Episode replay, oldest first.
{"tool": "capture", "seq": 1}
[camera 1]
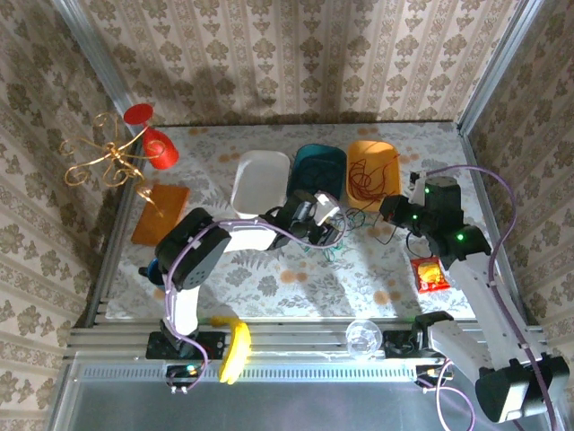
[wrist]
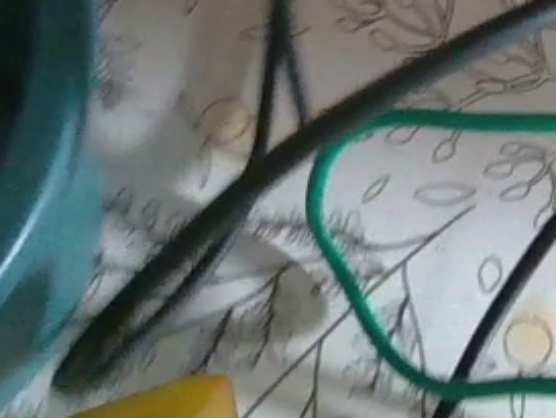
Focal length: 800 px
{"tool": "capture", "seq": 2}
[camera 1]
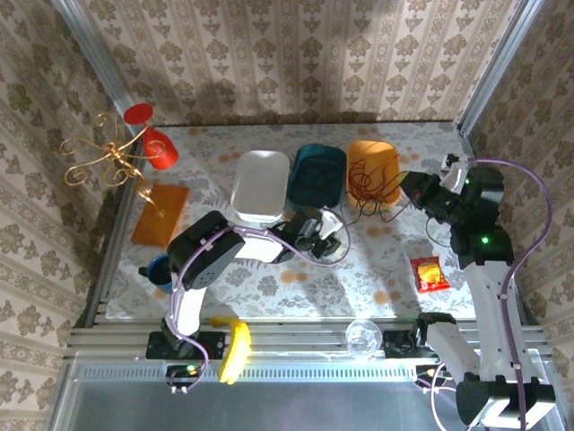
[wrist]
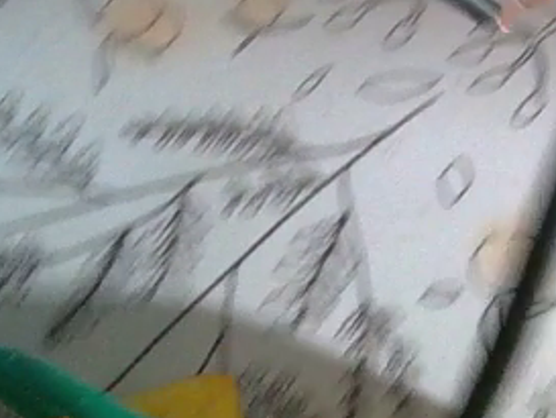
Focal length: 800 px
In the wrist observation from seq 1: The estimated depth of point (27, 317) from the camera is 11 cm.
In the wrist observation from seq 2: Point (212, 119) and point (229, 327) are 3 cm apart.
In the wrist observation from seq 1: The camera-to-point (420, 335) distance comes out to 14 cm.
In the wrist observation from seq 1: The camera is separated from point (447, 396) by 14 cm.
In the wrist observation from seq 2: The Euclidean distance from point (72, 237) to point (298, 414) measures 4 cm.
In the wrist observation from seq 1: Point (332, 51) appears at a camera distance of 16 cm.
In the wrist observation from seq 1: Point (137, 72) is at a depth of 16 cm.
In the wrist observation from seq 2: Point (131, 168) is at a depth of 12 cm.
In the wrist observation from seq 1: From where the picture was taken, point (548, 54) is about 16 cm away.
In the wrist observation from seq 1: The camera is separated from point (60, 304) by 12 cm.
